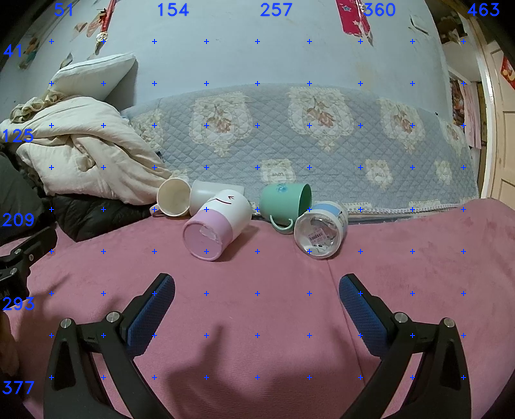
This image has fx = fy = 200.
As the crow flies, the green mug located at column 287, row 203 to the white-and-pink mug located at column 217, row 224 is 157 millimeters.
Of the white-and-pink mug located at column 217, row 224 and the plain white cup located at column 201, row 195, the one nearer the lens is the white-and-pink mug.
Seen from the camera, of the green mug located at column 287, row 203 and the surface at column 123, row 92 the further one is the surface at column 123, row 92.
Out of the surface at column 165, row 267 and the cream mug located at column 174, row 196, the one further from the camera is the cream mug located at column 174, row 196.
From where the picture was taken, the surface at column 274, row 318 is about 184 millimeters away.
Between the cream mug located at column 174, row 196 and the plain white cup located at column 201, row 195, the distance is 68 millimeters.
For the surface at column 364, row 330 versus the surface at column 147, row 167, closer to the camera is the surface at column 364, row 330.
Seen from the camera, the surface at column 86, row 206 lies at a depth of 293 millimeters.
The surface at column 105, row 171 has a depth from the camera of 317 millimeters.
